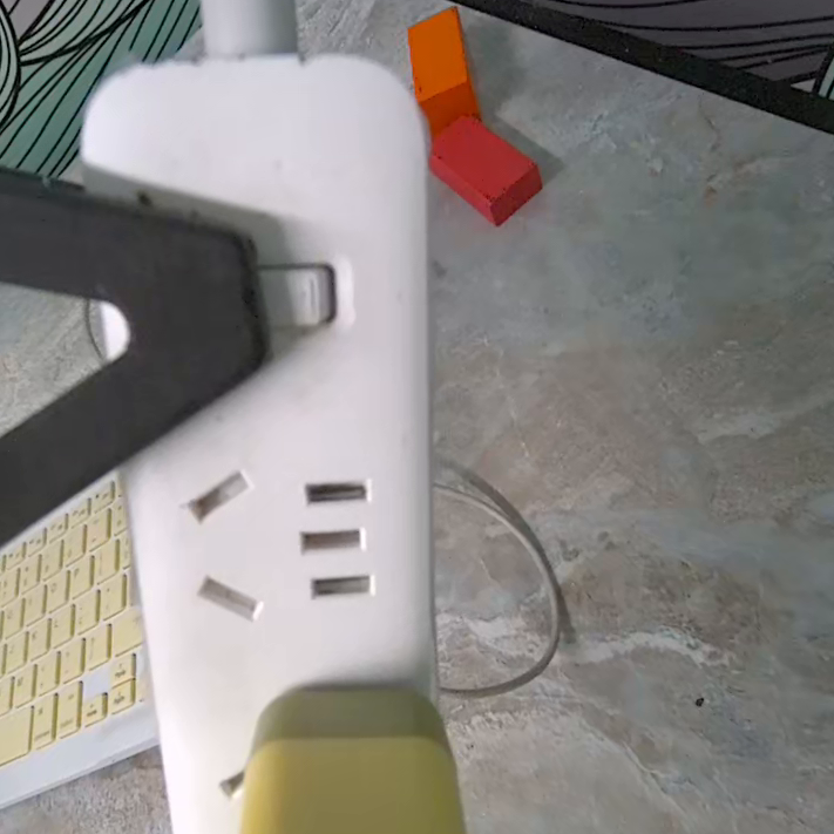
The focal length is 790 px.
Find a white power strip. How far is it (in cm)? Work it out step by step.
Position in the image: (278, 500)
Edge pixels: (129, 501), (429, 464)
Apparent span = sqrt((429 - 129)^2 + (501 - 464)^2) = 302 px
Real span: about 4.0 cm
Distance from the camera = focal length * real span / apparent span = 790 * 4.0 / 302 = 10.5 cm
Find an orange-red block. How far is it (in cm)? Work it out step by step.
Position in the image: (434, 40)
Edge pixels: (429, 19), (451, 123)
Apparent span = sqrt((451 - 429)^2 + (123 - 19)^2) = 106 px
Real span: about 5.9 cm
Distance from the camera = focal length * real span / apparent span = 790 * 5.9 / 106 = 44.0 cm
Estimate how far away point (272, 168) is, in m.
0.097
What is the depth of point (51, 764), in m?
0.369
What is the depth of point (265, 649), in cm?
11.0
